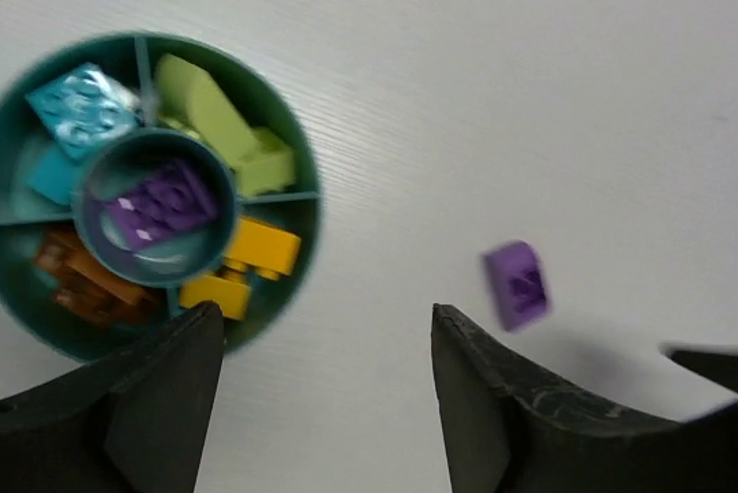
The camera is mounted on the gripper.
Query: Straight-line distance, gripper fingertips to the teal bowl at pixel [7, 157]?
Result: 0.176 m.
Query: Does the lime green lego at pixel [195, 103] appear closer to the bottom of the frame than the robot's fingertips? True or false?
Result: False.
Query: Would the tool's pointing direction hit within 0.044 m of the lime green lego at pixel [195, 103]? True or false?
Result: False
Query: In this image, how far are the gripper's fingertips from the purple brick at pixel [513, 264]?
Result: I estimate 0.267 m.
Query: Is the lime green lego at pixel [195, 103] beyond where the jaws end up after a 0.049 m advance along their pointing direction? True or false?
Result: True
